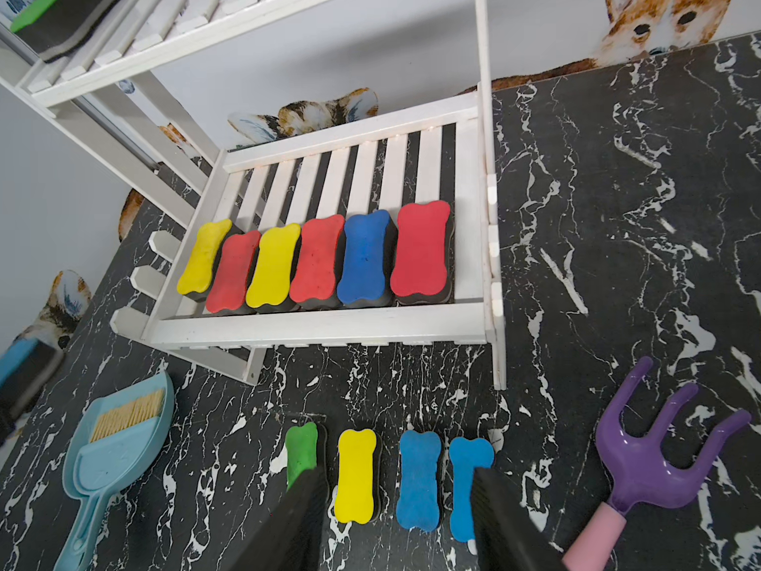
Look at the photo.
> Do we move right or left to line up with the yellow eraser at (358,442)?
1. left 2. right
1. left
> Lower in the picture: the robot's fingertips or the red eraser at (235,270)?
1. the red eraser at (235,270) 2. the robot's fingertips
2. the robot's fingertips
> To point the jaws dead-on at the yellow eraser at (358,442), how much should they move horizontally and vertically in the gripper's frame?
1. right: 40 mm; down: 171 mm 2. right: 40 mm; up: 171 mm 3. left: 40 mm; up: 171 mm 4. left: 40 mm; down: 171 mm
4. left: 40 mm; down: 171 mm
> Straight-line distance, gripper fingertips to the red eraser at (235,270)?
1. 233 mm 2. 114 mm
1. 233 mm
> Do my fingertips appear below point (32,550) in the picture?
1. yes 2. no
2. no
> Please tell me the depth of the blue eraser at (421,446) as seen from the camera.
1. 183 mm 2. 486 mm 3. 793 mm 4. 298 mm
4. 298 mm
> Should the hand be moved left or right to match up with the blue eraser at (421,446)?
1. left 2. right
2. right
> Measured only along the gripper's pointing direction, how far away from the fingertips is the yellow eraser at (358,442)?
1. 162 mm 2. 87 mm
1. 162 mm
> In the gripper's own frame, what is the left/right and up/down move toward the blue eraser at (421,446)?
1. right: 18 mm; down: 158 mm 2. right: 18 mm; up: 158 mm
1. right: 18 mm; down: 158 mm
